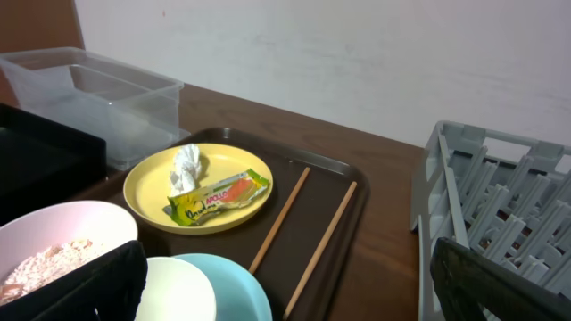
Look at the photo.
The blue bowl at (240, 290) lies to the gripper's left.
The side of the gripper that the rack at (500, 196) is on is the right.
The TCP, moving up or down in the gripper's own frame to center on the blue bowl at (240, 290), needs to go 10.6 centimeters down.
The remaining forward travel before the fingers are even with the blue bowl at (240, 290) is 8.2 centimeters.
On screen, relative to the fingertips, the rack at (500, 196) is higher.
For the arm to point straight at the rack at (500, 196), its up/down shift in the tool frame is 9.2 centimeters down.
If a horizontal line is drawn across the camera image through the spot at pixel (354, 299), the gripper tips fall above it.
